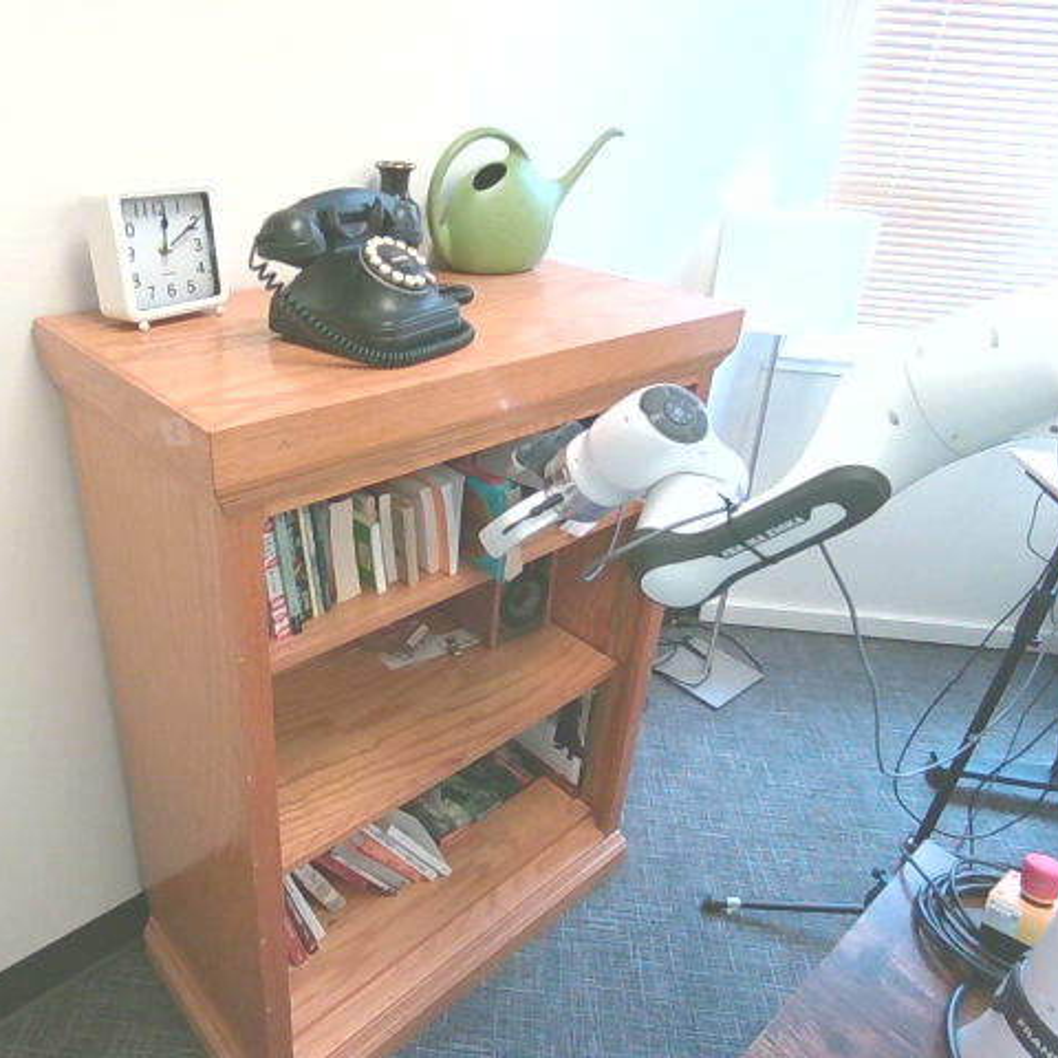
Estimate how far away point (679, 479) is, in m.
0.871
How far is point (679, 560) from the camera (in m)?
0.814
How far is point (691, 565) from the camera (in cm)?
81.3
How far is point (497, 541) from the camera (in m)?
0.962
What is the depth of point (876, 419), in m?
0.695
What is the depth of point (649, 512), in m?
0.867
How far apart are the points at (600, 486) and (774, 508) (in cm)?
19.5
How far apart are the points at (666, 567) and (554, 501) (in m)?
0.157
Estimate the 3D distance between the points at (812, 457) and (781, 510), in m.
0.049
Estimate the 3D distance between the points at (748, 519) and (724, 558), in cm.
4.9
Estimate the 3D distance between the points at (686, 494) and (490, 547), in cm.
22.2
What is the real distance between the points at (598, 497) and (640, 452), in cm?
8.5
